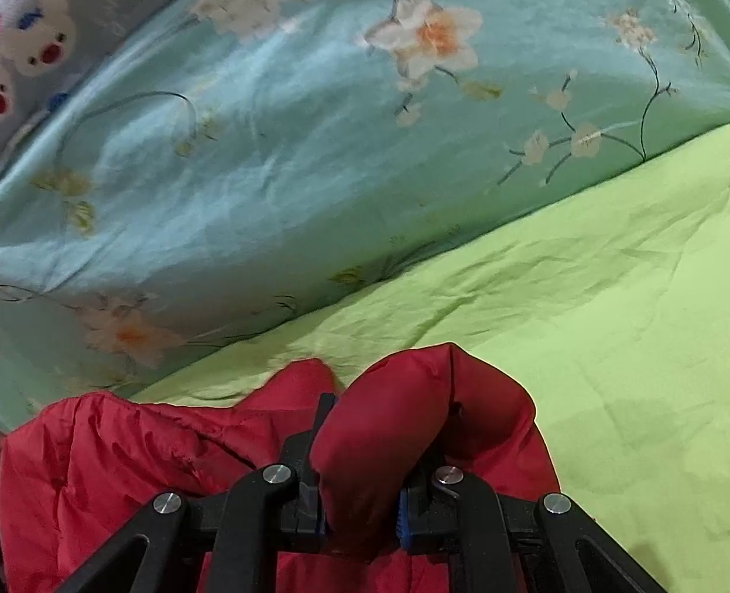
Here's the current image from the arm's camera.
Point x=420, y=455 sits 8.2 cm from the camera.
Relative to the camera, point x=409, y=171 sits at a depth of 20.9 cm.
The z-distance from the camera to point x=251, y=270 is 23.7 cm.
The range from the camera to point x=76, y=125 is 17.0 cm.
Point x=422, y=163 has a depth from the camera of 20.7 cm.
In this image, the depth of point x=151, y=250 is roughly 21.5 cm.
